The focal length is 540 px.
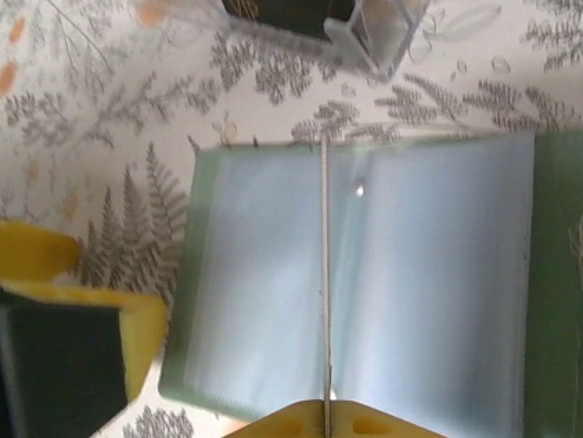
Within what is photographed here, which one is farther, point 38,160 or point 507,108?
point 38,160

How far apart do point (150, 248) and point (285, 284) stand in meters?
0.088

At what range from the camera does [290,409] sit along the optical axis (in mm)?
85

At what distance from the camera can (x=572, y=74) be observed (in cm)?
15.4

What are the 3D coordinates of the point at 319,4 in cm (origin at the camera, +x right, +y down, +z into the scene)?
(1.0, -7.5, 18.9)

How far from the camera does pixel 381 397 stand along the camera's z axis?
167 mm

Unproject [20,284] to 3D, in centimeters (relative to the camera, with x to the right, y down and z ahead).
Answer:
(-8.7, 2.1, 17.7)

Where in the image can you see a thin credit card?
(326, 277)

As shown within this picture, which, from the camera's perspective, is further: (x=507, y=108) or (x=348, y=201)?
(x=348, y=201)

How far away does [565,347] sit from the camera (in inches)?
5.48

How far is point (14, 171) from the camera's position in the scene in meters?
0.369

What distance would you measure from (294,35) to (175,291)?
123mm

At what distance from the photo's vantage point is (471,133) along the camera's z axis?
0.170 m

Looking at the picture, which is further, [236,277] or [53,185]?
[53,185]

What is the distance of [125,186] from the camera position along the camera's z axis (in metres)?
0.284

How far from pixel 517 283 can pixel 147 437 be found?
0.170 m

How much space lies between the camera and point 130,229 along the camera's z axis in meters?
0.274

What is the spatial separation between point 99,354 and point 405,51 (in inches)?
5.76
